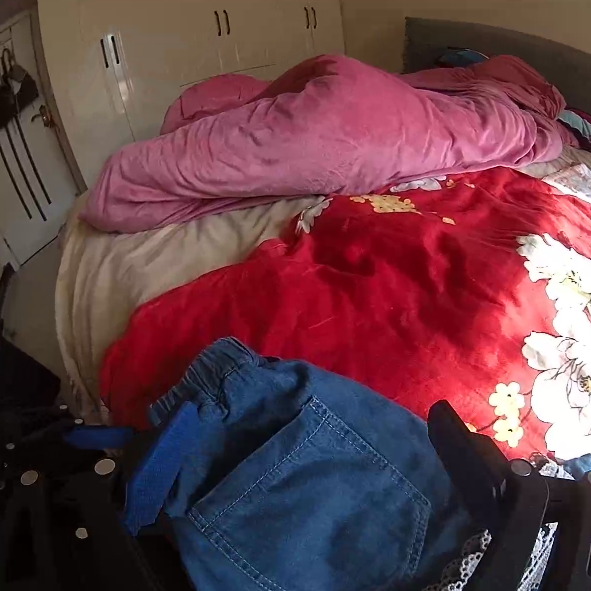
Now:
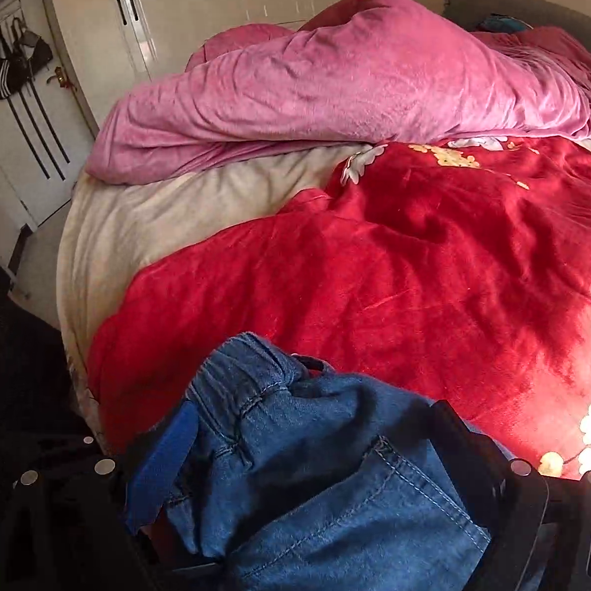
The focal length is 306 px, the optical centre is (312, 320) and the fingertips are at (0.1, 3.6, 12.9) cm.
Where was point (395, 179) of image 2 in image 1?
[337, 227]
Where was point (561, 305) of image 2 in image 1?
[470, 312]
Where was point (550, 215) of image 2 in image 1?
[464, 243]
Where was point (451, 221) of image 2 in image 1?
[380, 257]
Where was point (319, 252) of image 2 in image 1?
[277, 288]
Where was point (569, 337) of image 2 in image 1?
[477, 336]
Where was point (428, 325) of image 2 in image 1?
[358, 335]
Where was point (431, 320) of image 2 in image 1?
[360, 331]
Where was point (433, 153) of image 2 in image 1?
[370, 202]
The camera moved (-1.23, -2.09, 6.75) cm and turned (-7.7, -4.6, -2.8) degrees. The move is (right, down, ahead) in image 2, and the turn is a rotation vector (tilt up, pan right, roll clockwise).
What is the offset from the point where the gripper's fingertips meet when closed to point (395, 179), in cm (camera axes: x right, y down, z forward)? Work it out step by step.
Match in image 1: (337, 227)
Lens distortion: too large to triangulate
Depth by eye ≈ 23.2 cm
Right of the camera ≈ 7.0 cm
Down from the camera ≈ -12.0 cm
From the fingertips = (right, down, depth) - fingertips = (7.0, -12.0, 23.2) - (0.1, 3.6, 12.9) = (6.9, -15.6, 10.3) cm
Between the fingers? no
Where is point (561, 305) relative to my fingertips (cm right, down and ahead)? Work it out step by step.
Match in image 1: (470, 312)
Lens distortion: too large to triangulate
Depth by eye ≈ 15.3 cm
Right of the camera ≈ 16.5 cm
Down from the camera ≈ -1.0 cm
From the fingertips = (right, down, depth) - fingertips = (16.5, -1.0, 15.3) - (0.1, 3.6, 12.9) = (16.4, -4.6, 2.4) cm
Between the fingers? no
